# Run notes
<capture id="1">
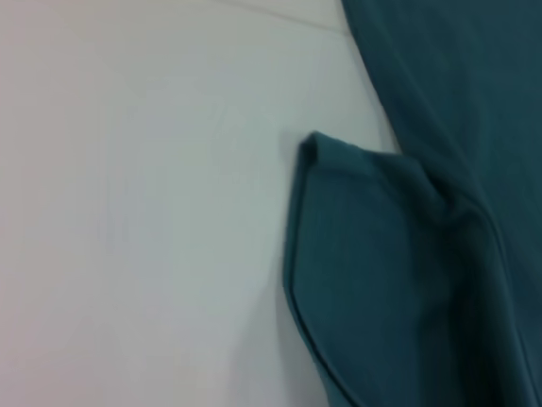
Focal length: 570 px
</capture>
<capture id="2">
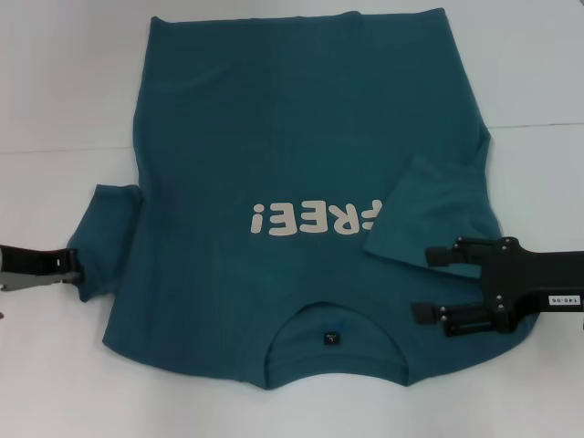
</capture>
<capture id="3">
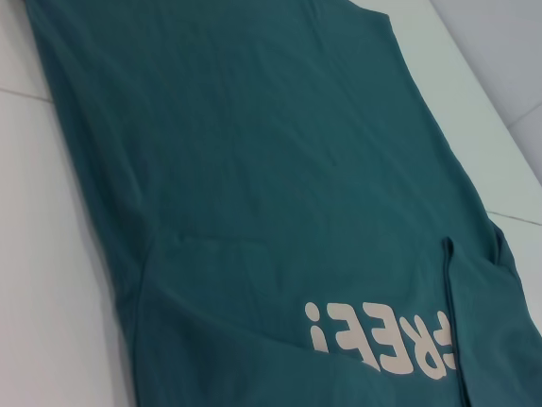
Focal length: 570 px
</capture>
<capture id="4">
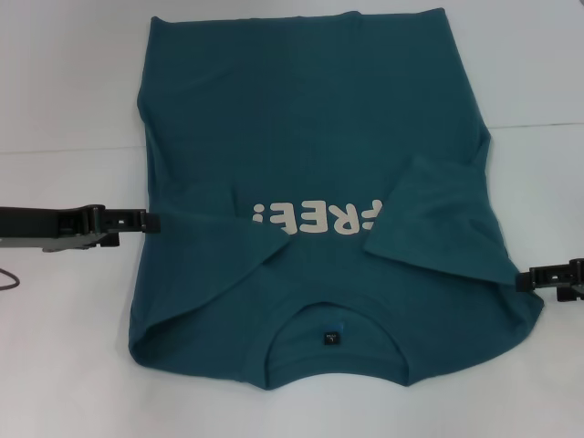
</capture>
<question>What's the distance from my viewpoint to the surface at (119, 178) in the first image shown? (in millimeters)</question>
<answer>231</answer>
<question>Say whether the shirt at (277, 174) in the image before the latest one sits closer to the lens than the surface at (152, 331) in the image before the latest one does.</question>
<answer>no</answer>
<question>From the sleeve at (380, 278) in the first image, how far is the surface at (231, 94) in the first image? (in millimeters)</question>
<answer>110</answer>
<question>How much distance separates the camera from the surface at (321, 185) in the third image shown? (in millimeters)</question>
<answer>481</answer>
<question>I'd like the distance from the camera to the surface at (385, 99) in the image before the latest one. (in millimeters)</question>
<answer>680</answer>
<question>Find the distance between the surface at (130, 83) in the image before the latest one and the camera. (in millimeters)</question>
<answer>397</answer>
